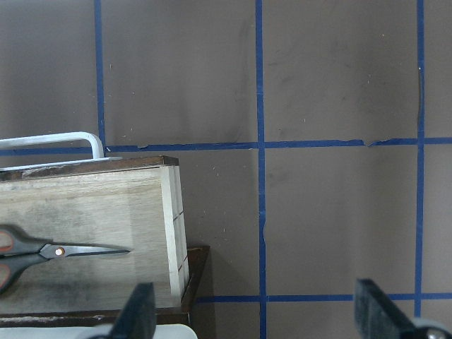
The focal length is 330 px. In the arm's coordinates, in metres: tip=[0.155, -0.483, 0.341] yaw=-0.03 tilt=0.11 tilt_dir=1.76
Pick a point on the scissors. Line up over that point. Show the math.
Scissors: pixel (22, 251)
Where the gripper would land: (243, 209)
Error right in the image ≈ -0.261 m
Error up in the image ≈ -0.030 m
Image right, in the arm's axes = (cos(yaw), sin(yaw)) = (cos(-0.03), sin(-0.03)) = (1.000, -0.030)
Image up, in the arm's axes = (-sin(yaw), cos(yaw)) = (0.030, 1.000)
Move = error right × image right + error up × image up = -0.261 × (1.000, -0.030) + (-0.030) × (0.030, 1.000) = (-0.262, -0.022) m
Goal = tip + move = (0.155, -0.483) + (-0.262, -0.022) = (-0.107, -0.505) m
Length of the move = √((-0.262)² + (-0.022)²) = 0.263 m
Lined up before the move (within 0.02 m)? 0.263 ≥ 0.02, so no
